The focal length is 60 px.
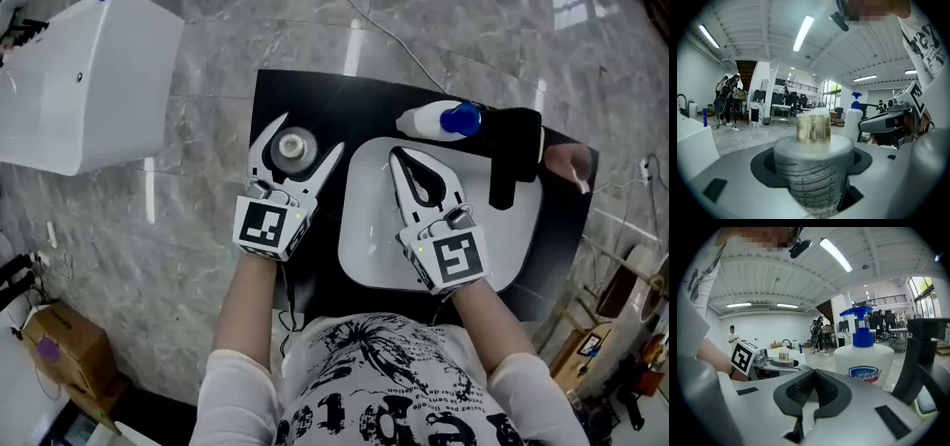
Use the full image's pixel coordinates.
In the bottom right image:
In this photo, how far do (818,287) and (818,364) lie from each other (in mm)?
2989

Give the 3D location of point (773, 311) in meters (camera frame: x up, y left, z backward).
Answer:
(1.656, 2.693, -3.678)

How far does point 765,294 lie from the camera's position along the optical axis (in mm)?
2261

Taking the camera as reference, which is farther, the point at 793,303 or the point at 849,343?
the point at 793,303

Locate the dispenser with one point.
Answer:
(863, 357)

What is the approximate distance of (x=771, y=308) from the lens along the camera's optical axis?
3842mm

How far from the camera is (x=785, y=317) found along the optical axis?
14.810ft

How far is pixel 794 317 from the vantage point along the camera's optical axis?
16.258 feet

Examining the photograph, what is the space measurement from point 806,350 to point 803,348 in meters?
0.48

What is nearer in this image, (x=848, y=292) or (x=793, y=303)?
(x=848, y=292)

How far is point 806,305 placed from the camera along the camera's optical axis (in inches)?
169.27

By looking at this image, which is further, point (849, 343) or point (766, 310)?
point (766, 310)

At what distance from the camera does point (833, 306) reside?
3.36 meters

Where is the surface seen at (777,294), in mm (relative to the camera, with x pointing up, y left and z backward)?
(2057, 1786, -2568)

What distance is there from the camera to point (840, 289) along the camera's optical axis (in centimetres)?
261.9

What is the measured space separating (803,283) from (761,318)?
138.60 inches

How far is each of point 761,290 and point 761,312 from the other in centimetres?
169.3

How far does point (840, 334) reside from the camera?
8.432 ft
